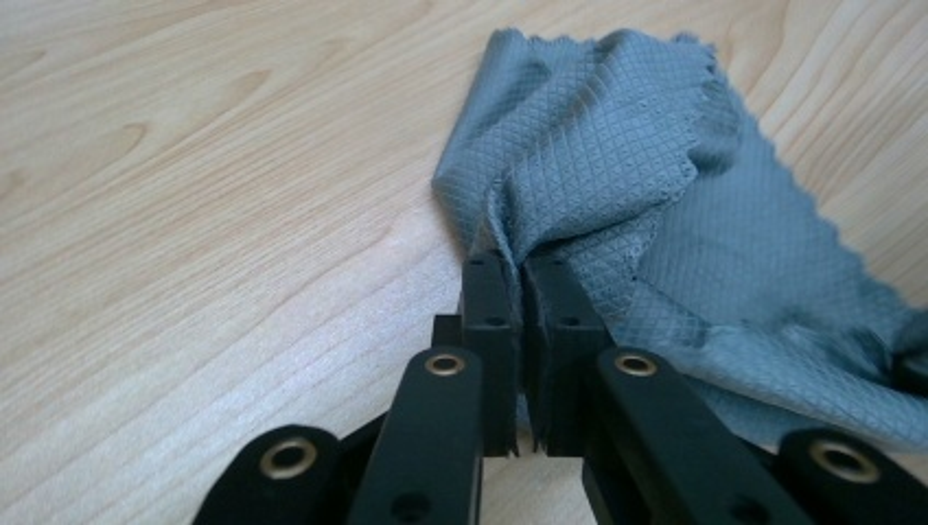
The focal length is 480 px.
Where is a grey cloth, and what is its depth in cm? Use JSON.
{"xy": [609, 167], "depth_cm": 11.6}
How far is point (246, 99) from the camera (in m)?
0.187
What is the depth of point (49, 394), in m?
0.131
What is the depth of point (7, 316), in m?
0.141
